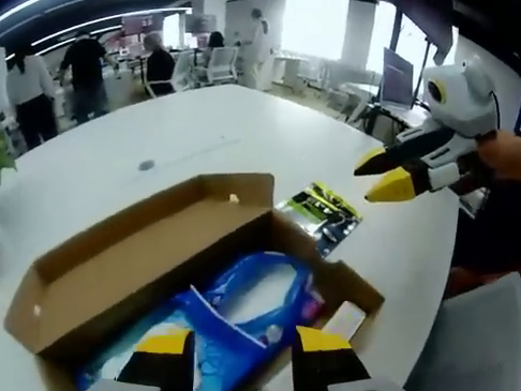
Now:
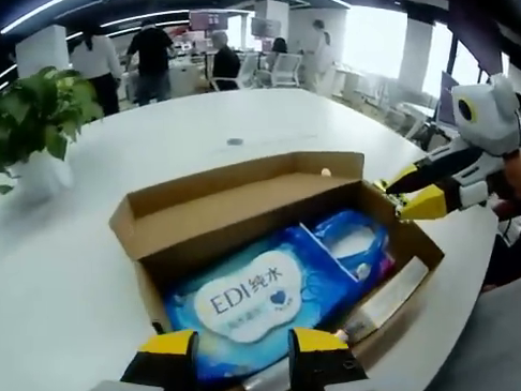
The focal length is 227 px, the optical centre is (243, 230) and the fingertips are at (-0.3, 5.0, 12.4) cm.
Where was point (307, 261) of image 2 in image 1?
[202, 330]
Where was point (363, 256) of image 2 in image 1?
[273, 316]
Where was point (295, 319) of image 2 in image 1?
out of view
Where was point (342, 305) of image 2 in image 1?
[248, 377]
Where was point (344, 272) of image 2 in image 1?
[247, 339]
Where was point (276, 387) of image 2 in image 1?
out of view
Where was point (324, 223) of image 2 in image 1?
[227, 273]
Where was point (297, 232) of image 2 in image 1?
[187, 299]
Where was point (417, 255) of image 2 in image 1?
[349, 300]
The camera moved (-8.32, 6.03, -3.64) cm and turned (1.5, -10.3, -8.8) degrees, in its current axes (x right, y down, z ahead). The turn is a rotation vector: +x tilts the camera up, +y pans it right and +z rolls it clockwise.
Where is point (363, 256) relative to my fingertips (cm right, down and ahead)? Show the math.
Match in image 1: (273, 316)
Lens distortion: large, but it has little effect on this depth
Corrected for the turn = (273, 316) rotated by (-1.5, 10.3, 8.8) degrees = (301, 333)
Disparity in y = 333 - 256 = 77 px
Pixels from centre = 333 - 230 = 103 px
Depth = (focal length * move down - pixels from centre * move ahead) / disparity = (227 * 6.03 - 103 * (-3.64)) / 77 = (1368.81 - (-374.92)) / 77 = 1743.73 / 77 = 22.6 cm
Right of the camera ~ 13.3 cm
Down from the camera ~ 2.9 cm
Offset = (right, down, depth) - fingertips = (13.3, 2.9, 22.6) - (-0.3, 5.0, 12.4) = (13.6, -2.1, 10.2) cm
Between the fingers? no
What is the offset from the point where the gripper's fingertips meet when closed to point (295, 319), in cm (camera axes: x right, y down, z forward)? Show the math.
Match in image 1: out of view, so can't triangulate
Depth by eye ~ 19.8 cm
Right of the camera ~ 4.8 cm
Down from the camera ~ 8.4 cm
Offset = (right, down, depth) - fingertips = (4.8, 8.4, 19.8) - (-0.3, 5.0, 12.4) = (5.1, 3.4, 7.4) cm
Between the fingers? no
